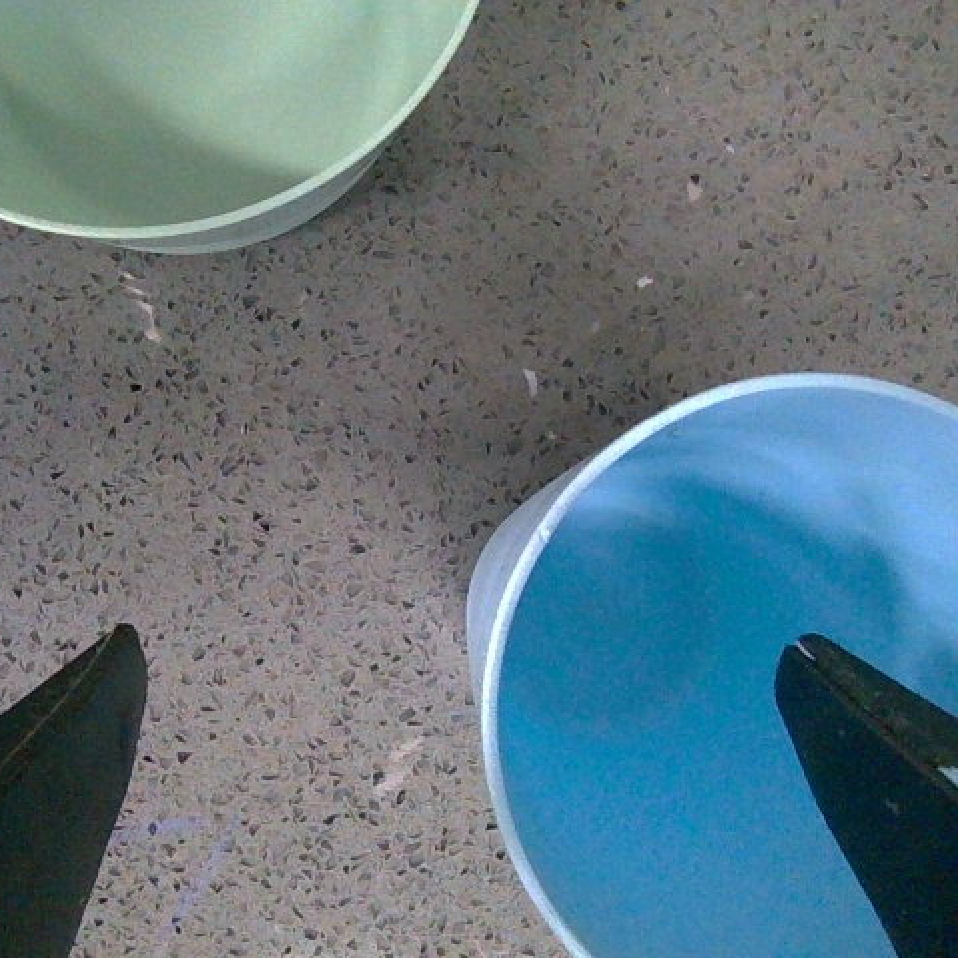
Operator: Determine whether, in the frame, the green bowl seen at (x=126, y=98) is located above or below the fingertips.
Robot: The green bowl seen at (x=126, y=98) appears above the fingertips in the frame.
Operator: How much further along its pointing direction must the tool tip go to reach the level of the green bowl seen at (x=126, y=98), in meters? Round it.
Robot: Along the tool axis, the green bowl seen at (x=126, y=98) sits beyond the tool tip by 0.11 meters.
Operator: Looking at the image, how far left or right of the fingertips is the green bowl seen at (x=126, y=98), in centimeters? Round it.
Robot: The side offset from the fingertips to the green bowl seen at (x=126, y=98) works out to 6 centimeters to the left.
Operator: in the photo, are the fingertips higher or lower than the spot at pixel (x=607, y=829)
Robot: In the photo, the fingertips appear higher than the spot at pixel (x=607, y=829).
